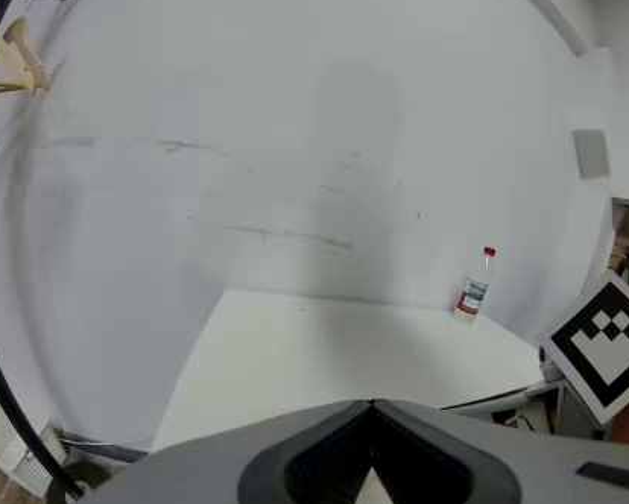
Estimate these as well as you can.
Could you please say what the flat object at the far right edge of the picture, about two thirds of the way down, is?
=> It is a black and white square fiducial marker, partly cut off by the edge of the picture.
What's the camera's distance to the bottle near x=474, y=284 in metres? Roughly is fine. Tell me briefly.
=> The bottle near x=474, y=284 sits about 0.51 meters away.
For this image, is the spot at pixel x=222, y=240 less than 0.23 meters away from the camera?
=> No
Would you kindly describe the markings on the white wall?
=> The wall has several dark, roughly horizontal scuff marks on it.
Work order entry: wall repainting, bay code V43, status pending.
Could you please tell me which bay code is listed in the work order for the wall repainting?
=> The bay code listed is V43.
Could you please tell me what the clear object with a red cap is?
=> It is a plastic bottle.
